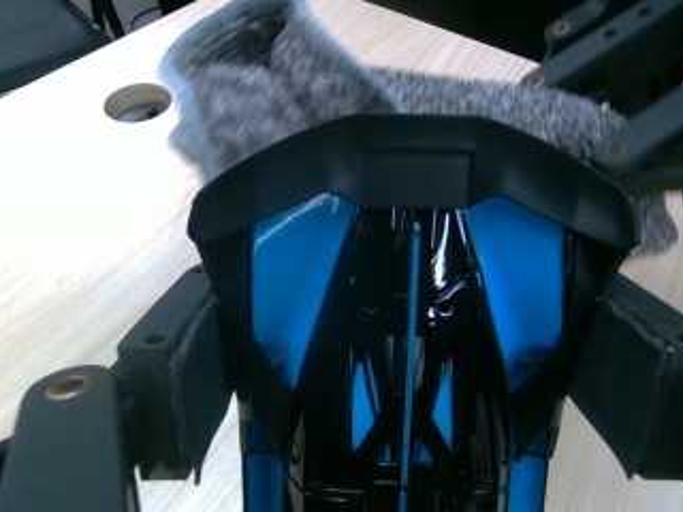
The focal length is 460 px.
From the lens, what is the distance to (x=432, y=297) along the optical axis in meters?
0.07

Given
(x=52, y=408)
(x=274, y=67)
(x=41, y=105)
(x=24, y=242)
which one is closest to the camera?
(x=52, y=408)

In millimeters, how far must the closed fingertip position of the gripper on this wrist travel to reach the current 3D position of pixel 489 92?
59

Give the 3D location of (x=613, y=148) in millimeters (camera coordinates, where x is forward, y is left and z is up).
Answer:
(117, -70, 28)

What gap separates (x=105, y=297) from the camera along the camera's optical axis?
252 mm

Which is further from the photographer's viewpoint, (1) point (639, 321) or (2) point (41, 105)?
(2) point (41, 105)

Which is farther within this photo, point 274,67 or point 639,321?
point 274,67

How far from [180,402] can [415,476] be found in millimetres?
41

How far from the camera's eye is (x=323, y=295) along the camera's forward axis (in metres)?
0.08

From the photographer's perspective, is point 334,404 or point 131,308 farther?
point 131,308

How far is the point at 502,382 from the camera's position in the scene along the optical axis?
7.6cm

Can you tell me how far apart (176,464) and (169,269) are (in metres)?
0.21

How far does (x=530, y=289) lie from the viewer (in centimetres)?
7.5

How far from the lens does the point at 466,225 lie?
0.07m

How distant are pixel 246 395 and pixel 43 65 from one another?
0.95 m

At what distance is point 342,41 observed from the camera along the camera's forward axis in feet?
1.37

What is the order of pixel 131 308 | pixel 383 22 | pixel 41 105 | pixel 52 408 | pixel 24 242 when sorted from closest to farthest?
1. pixel 52 408
2. pixel 131 308
3. pixel 24 242
4. pixel 41 105
5. pixel 383 22

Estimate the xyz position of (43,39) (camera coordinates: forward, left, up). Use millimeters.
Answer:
(827, 531, 386)

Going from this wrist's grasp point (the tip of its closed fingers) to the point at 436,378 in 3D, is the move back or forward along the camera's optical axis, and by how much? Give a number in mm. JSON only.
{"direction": "back", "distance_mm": 37}

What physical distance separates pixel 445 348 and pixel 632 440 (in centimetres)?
2.9

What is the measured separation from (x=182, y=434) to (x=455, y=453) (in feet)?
0.15

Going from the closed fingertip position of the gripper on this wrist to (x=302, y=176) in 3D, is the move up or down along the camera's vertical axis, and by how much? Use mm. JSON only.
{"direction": "up", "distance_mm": 20}

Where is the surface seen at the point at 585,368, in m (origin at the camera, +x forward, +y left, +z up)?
(0.078, -0.042, -0.019)

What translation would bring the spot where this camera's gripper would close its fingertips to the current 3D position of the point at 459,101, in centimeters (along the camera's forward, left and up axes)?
(0.6, -1.9, 4.8)

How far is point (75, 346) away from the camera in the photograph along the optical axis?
0.23 metres

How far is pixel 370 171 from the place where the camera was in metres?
0.07

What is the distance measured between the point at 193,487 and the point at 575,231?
19.2 centimetres
